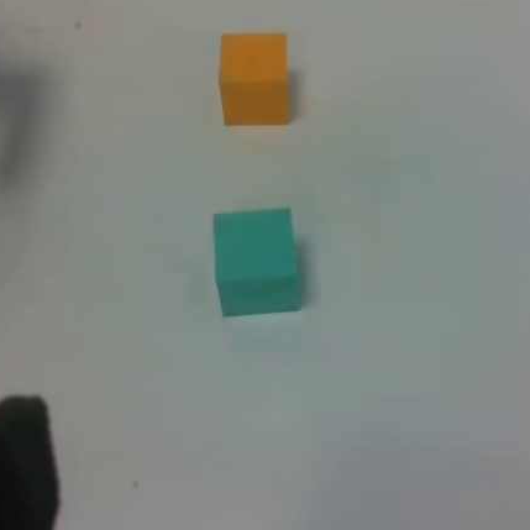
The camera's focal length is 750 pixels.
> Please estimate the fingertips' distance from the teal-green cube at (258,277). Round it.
~25cm
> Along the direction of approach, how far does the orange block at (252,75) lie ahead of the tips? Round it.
~34cm
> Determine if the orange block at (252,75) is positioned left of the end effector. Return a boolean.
true
